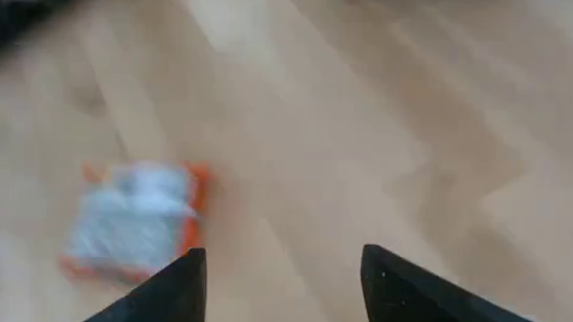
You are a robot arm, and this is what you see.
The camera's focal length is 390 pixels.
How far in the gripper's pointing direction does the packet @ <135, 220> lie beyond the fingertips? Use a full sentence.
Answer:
Projected onto the approach axis, the distance from the fingertips to the packet @ <135, 220> comes to 21.2 centimeters.
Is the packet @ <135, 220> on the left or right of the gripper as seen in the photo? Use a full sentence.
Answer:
For alignment with the packet @ <135, 220>, the direction of travel is left.
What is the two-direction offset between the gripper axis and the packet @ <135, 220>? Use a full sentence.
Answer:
The sideways and vertical offset from the gripper's axis to the packet @ <135, 220> is 10.5 centimeters left and 7.4 centimeters down.
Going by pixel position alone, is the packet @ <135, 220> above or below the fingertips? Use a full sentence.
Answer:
The packet @ <135, 220> appears above the fingertips in the 2D image.
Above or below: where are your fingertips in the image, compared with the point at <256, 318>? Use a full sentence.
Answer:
The fingertips appear above the point at <256, 318> in the image.
